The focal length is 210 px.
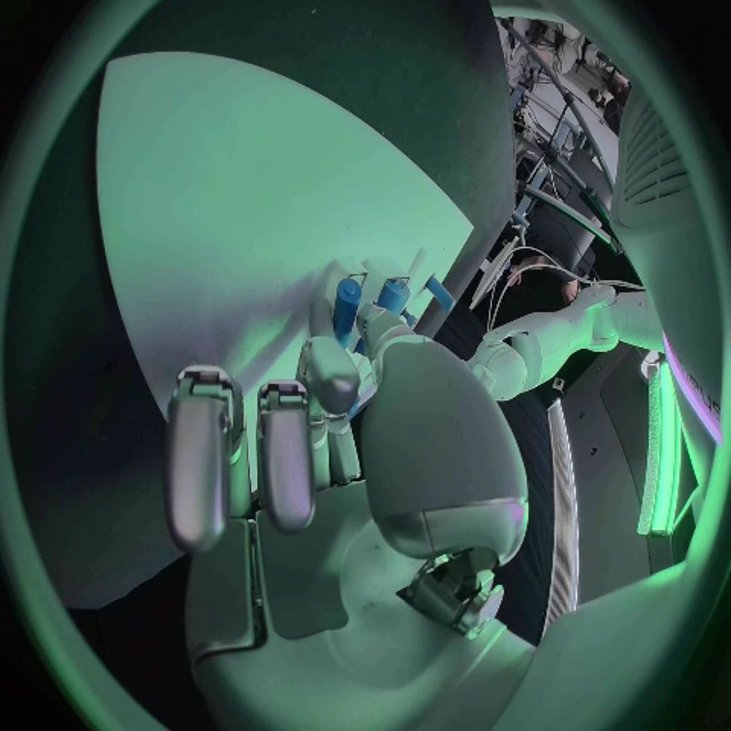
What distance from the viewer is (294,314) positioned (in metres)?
0.125

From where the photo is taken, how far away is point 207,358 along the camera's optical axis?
0.091 metres

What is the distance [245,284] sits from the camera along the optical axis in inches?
3.37

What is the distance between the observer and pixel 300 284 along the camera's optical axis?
113mm

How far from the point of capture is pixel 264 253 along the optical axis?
0.083 metres

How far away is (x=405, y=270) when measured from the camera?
198 mm

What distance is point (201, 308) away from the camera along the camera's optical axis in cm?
7.4

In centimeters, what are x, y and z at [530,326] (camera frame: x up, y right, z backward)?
(5.7, 32.3, -30.5)

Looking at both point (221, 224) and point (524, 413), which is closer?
point (221, 224)

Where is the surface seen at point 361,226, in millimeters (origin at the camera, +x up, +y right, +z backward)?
(69, 1, -117)

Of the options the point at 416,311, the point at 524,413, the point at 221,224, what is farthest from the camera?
the point at 524,413

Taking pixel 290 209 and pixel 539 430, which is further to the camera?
pixel 539 430

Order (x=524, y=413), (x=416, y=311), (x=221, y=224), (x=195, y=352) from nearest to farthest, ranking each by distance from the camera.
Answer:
1. (x=221, y=224)
2. (x=195, y=352)
3. (x=416, y=311)
4. (x=524, y=413)

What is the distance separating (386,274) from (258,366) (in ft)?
0.337

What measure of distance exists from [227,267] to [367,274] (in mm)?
89

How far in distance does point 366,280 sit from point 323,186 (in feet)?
0.209

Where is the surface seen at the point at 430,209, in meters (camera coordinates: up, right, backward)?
(0.111, 0.063, -0.158)

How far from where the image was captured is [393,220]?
0.134 m

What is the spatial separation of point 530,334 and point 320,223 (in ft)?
1.283

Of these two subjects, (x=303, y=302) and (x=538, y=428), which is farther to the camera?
(x=538, y=428)

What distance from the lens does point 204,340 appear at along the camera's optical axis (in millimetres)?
84

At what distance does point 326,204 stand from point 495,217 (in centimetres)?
45.9
